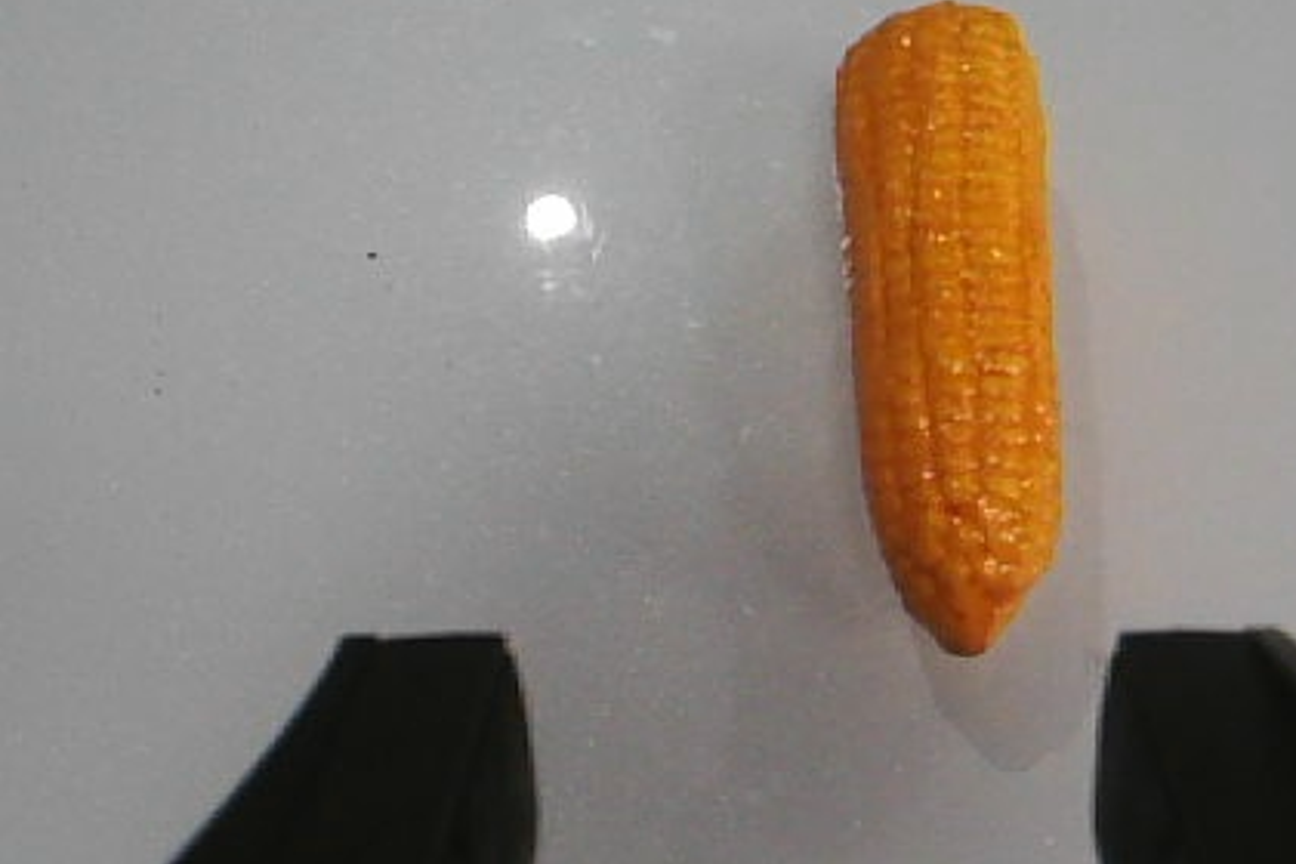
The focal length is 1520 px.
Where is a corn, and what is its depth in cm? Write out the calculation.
Location: (942, 128)
Edges: (934, 7), (965, 651)
Size in pixels = √((965 − 934)² + (651 − 7)²) = 645 px
Actual size ≈ 13.1 cm
Depth = focal length × actual size ÷ size in pixels = 1520 × 13.1 ÷ 645 = 30.9 cm
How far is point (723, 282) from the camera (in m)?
0.342
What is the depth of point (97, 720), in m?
0.307
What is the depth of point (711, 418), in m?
0.328
